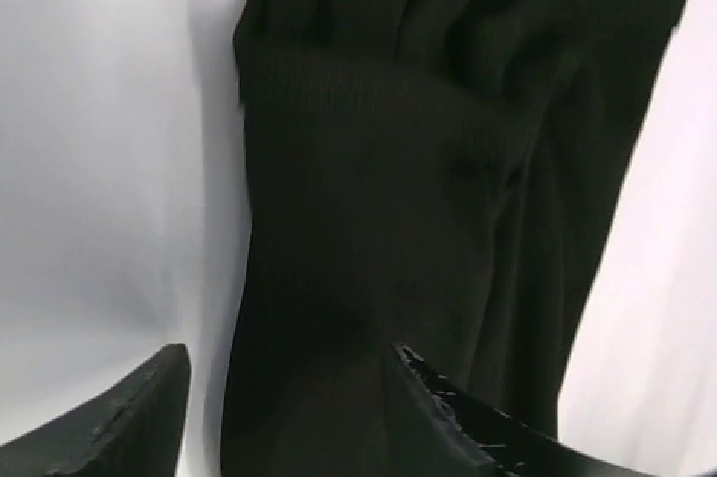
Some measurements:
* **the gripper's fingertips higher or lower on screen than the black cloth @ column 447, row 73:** lower
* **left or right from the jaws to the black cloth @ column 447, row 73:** right
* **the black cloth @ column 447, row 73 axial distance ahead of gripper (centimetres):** 7.0
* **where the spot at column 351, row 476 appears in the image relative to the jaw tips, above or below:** below
